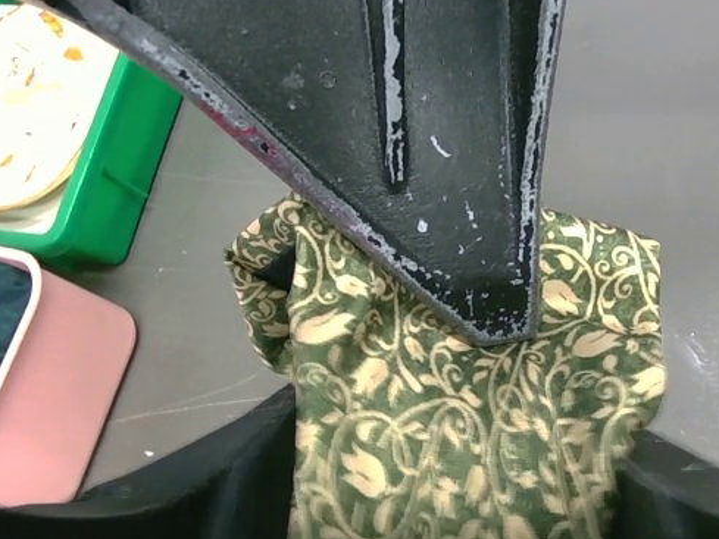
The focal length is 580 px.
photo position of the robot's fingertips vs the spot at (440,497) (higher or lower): higher
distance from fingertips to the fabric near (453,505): 7 cm
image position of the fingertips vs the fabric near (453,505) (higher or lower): higher
